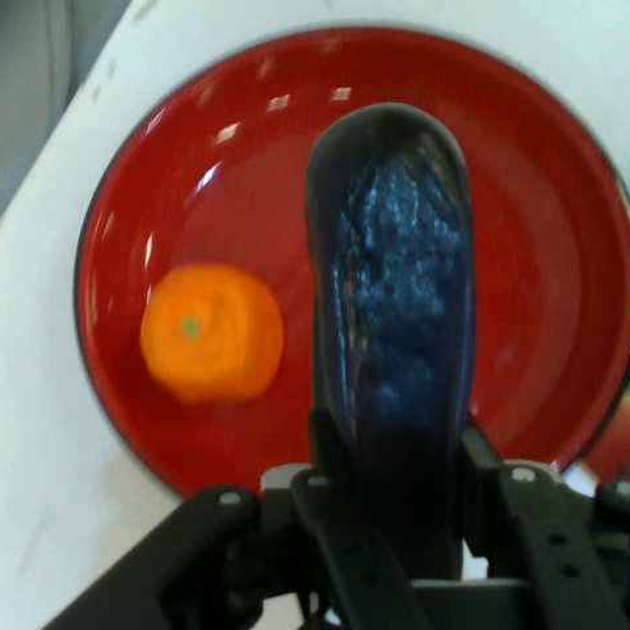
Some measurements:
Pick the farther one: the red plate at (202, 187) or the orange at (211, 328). The red plate
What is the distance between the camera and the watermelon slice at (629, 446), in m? 0.315 meters
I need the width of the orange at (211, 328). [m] 0.065 meters
